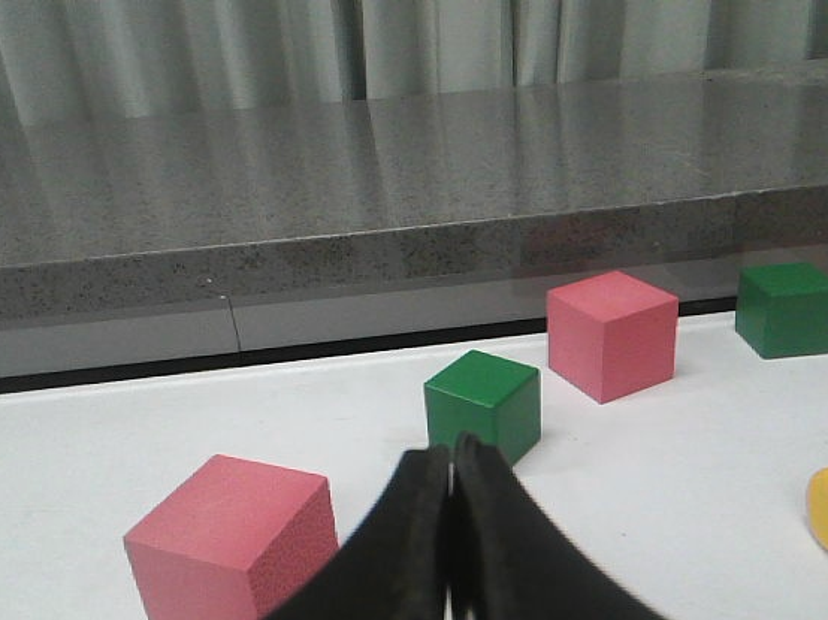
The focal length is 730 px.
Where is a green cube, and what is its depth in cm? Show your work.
Position in the image: (788, 302)
Endpoints: (789, 263), (789, 356)
Size in pixels = 356 - 263 = 93 px
Real size ≈ 6.5 cm
Distance from the camera = focal length * real size / size in pixels = 730 * 6.5 / 93 = 51.0 cm
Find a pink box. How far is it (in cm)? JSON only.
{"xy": [236, 538], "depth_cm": 29.6}
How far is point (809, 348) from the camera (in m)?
0.50
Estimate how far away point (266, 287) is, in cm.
51.8
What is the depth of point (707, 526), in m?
0.37
